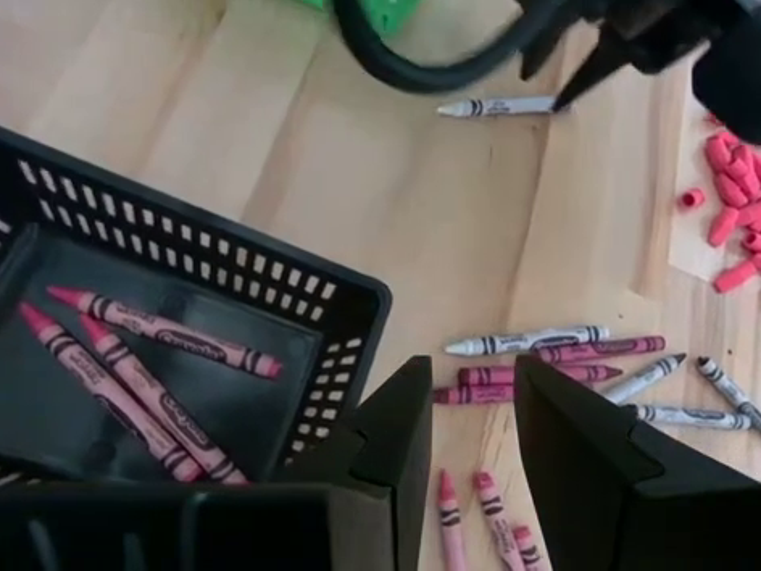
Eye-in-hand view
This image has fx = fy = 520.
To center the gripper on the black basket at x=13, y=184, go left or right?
Left, no doubt.

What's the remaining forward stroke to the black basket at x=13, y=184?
Around 88 millimetres to go.

